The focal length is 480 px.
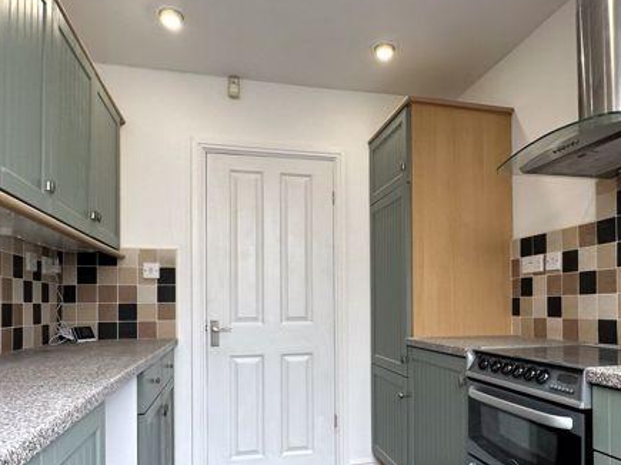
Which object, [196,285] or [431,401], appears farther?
[196,285]

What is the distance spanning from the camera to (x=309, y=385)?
2.90 metres

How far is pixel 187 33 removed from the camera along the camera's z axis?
8.62ft

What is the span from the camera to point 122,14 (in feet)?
8.18

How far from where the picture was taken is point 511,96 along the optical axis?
265cm

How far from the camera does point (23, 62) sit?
1564 mm

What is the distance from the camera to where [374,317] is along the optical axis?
2.88 metres

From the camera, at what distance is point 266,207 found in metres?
3.02

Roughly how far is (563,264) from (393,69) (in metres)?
1.50

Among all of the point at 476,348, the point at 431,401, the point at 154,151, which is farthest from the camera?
the point at 154,151

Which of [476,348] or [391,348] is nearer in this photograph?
[476,348]

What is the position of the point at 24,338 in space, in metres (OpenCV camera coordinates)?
(-1.31, 0.51, 2.29)

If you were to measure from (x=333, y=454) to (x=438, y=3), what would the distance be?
8.28ft

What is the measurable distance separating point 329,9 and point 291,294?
154 cm

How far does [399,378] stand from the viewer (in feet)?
8.07

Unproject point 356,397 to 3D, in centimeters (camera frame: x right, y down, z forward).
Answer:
(30, 105, 291)

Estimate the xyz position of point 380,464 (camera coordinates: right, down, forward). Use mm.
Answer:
(451, 1479, 2857)

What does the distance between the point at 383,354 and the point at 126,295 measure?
1.51m

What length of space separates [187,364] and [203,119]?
1.45 metres

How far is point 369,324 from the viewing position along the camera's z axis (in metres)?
2.97

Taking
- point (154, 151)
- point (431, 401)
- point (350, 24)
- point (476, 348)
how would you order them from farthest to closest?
point (154, 151) > point (350, 24) > point (431, 401) > point (476, 348)

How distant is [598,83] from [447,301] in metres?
1.18
